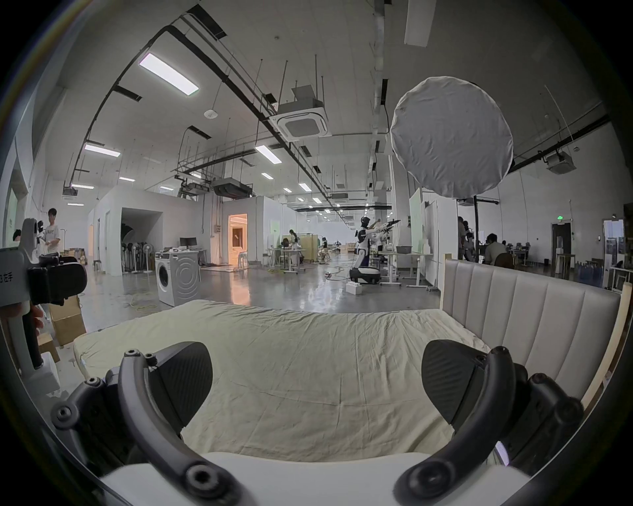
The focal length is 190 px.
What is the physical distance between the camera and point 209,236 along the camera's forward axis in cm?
708.6

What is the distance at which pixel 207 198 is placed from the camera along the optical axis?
7144mm

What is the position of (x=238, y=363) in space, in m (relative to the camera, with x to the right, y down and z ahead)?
(-0.306, 0.429, 0.606)

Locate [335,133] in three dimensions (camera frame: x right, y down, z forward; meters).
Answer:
(0.693, -4.457, 6.047)

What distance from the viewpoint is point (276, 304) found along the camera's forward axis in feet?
9.479

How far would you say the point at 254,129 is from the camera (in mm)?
5431

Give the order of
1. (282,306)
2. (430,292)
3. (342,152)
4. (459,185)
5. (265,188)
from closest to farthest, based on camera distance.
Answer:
1. (459,185)
2. (282,306)
3. (430,292)
4. (342,152)
5. (265,188)

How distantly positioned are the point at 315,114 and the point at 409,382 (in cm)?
372.7

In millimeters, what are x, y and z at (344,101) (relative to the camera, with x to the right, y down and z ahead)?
(819, -4507, 4354)

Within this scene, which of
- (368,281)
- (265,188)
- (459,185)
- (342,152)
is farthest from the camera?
(265,188)

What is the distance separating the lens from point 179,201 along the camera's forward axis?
6.172m

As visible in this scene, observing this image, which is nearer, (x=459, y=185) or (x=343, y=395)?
(x=343, y=395)

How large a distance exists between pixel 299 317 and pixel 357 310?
159.1 centimetres

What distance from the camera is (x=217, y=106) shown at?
399.7 cm

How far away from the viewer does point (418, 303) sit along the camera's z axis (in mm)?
2547

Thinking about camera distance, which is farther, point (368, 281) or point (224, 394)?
point (368, 281)

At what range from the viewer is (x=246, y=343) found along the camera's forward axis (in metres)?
0.766

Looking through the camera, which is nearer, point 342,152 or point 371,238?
point 371,238

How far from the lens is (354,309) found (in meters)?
2.567

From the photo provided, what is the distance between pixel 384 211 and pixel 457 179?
662.3cm

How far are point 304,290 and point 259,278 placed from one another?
5.961 ft

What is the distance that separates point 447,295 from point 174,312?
1.853 m

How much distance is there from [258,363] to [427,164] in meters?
1.489
